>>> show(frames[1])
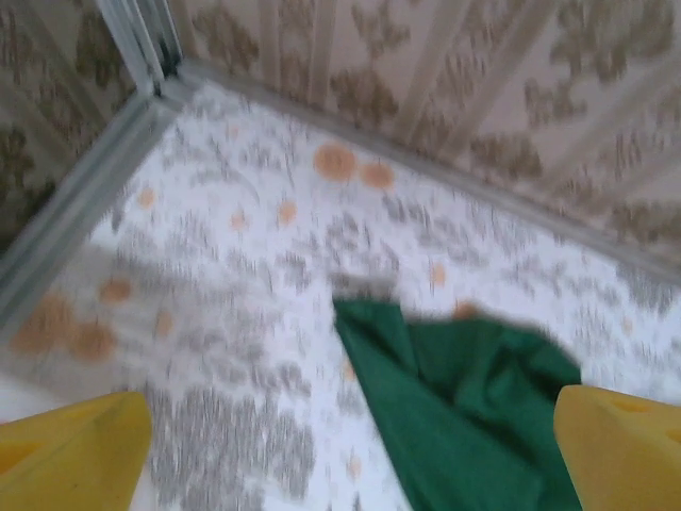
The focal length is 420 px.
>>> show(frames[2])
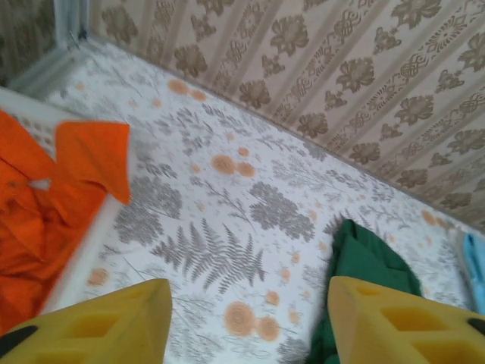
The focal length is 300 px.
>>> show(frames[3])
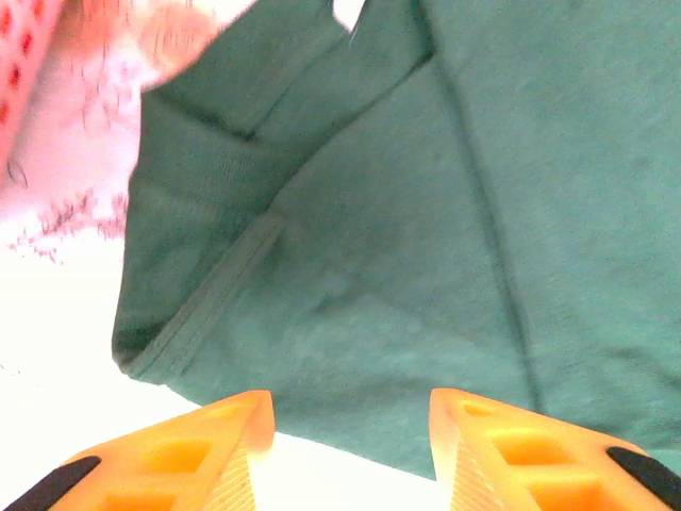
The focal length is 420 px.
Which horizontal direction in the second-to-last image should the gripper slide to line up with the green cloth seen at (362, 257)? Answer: right
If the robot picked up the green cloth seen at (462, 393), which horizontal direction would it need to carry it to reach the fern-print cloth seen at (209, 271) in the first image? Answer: left
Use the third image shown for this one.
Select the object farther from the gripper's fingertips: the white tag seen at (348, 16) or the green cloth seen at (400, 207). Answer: the white tag
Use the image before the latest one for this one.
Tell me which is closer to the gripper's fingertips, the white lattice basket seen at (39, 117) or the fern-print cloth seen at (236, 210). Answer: the white lattice basket
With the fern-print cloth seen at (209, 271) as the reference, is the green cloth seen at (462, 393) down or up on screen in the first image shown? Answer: down
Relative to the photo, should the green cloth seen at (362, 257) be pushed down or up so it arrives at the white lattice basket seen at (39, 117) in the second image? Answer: up
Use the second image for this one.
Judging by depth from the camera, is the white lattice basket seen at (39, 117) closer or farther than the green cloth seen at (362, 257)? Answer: closer
